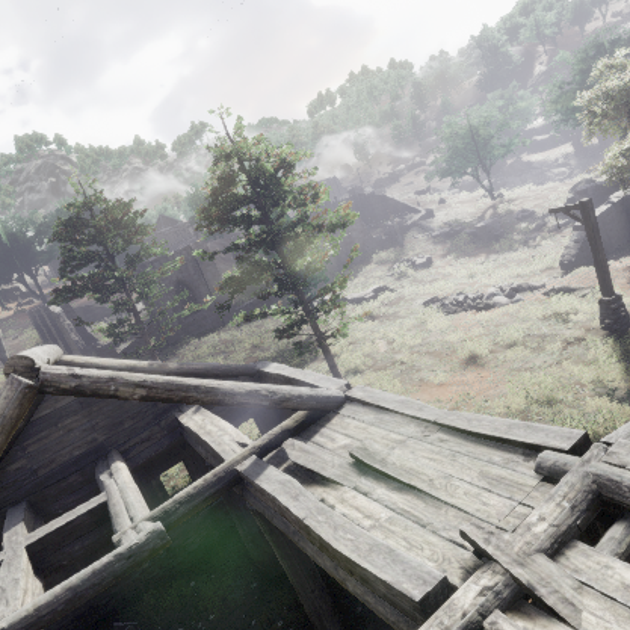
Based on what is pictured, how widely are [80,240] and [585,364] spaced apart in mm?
21768

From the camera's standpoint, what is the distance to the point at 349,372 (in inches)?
824

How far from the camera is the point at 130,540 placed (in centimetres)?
710

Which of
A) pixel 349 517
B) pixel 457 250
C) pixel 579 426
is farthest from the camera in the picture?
pixel 457 250

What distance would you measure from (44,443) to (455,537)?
945 centimetres

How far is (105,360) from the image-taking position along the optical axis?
1134cm

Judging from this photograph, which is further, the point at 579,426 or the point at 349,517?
the point at 579,426

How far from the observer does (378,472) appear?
6.65 metres

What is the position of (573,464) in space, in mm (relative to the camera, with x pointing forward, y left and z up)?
(5317, -2721, -1603)

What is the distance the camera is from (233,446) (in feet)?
29.2

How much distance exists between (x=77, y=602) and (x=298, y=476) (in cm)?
358

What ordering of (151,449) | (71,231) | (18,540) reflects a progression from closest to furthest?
(18,540)
(151,449)
(71,231)

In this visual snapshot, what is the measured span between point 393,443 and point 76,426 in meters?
7.77

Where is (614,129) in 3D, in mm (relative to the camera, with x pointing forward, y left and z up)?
(23544, -13697, 8528)

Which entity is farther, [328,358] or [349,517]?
[328,358]

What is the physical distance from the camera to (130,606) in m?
10.9

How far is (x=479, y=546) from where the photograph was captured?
461 cm

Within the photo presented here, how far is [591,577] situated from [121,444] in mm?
10020

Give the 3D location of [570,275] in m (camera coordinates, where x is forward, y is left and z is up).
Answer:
(27.17, -13.64, 2.05)

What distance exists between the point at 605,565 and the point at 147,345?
77.1 ft

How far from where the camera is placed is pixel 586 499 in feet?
16.2

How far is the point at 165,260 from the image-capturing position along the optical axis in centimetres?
3427

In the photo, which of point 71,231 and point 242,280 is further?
point 71,231
